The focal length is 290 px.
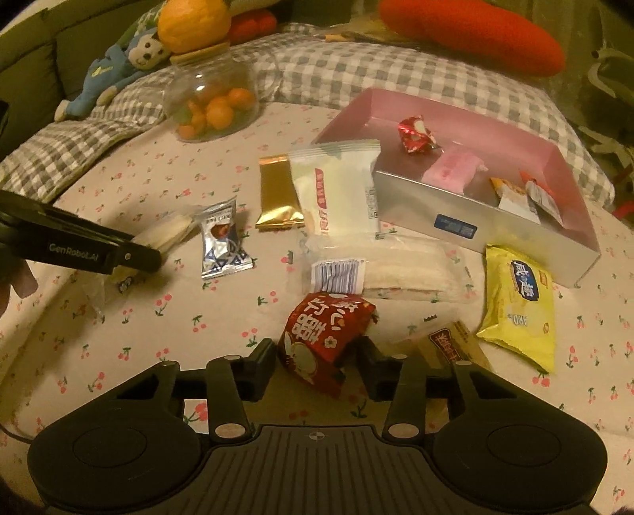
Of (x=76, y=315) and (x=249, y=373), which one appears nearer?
(x=249, y=373)

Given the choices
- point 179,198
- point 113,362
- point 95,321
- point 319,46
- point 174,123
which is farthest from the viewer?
point 319,46

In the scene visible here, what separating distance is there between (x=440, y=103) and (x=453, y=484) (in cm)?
38.6

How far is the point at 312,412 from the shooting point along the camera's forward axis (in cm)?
14.8

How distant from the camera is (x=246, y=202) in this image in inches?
10.38

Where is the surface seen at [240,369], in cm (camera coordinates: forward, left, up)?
(9.7, 2.7, -3.4)

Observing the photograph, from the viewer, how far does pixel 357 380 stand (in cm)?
15.7

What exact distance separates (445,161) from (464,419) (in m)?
0.245

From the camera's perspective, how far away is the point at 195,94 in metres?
0.314

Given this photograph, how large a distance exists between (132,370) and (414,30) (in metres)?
0.615

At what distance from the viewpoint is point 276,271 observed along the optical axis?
212 mm

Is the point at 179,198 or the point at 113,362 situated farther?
the point at 179,198

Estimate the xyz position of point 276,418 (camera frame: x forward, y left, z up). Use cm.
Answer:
(14.7, 2.3, -7.9)

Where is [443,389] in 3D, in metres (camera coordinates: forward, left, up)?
(0.082, -0.040, -0.037)

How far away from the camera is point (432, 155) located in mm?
297

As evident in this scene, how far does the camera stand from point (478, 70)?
335 mm

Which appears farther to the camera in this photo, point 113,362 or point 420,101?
point 420,101

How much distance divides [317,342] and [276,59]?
0.450m

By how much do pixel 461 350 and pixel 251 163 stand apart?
27.5 centimetres

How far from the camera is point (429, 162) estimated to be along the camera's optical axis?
0.944 feet

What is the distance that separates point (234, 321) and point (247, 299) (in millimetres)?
19

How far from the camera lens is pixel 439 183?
22.3cm

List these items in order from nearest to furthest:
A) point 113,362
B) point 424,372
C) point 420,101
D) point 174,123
point 424,372 < point 113,362 < point 420,101 < point 174,123
